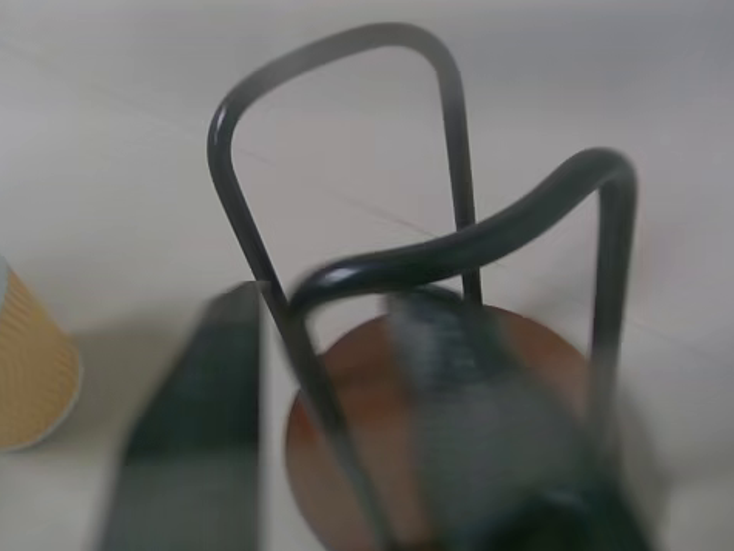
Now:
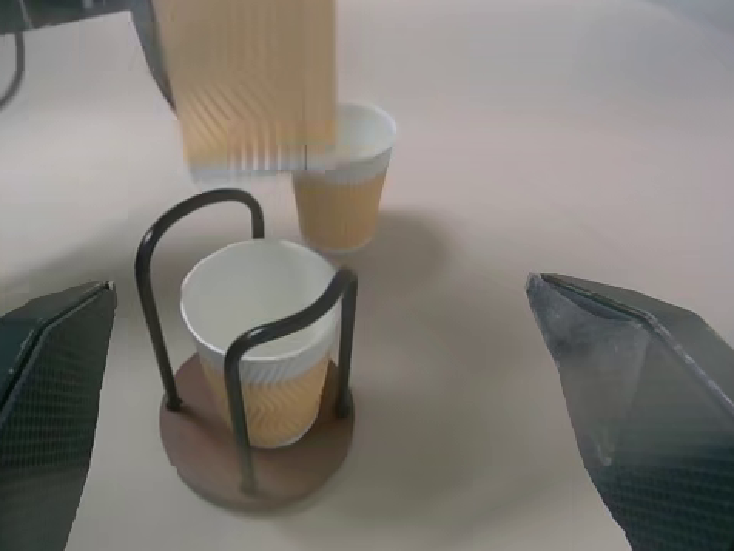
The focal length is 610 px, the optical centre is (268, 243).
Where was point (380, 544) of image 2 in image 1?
out of view
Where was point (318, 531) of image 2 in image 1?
out of view
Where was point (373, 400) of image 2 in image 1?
out of view
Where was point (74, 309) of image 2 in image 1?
on the gripper
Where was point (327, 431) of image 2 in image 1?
out of view
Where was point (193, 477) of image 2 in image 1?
out of view
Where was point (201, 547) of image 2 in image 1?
out of view
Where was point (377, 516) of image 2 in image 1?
out of view
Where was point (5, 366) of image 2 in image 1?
on the gripper
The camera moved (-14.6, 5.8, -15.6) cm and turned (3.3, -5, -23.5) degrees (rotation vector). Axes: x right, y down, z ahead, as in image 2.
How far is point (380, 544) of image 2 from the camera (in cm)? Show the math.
In image 1: out of view, so can't triangulate
Depth ≈ 26.6 cm
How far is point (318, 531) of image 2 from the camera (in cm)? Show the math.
In image 1: out of view, so can't triangulate
Depth ≈ 27.1 cm
